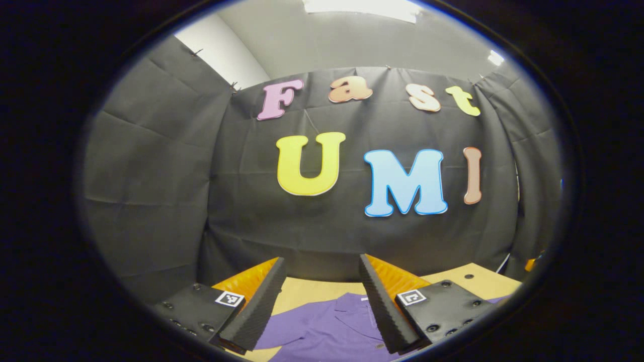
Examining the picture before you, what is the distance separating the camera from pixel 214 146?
0.97 metres

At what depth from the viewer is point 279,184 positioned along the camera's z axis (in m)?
0.80

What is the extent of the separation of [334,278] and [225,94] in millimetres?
1712

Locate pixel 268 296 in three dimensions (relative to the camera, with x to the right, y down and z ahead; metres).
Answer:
(-0.038, 0.092, 0.085)

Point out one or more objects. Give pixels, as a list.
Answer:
- bright lamp (362, 6)

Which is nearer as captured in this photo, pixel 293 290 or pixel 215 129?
pixel 293 290

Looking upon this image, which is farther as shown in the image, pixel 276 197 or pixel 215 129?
pixel 215 129

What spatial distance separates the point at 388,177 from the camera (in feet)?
2.20

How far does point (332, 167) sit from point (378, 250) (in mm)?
488

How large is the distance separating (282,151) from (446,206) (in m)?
0.90

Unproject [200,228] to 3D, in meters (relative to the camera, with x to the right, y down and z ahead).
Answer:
(-0.805, 0.334, 0.813)

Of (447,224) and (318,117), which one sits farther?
(318,117)

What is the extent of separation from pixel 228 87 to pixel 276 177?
115.2 centimetres

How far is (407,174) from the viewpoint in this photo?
650 millimetres

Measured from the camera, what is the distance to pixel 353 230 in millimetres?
676

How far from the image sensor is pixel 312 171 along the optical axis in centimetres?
78.0

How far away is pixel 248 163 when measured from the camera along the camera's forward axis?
873 millimetres

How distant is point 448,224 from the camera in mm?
575
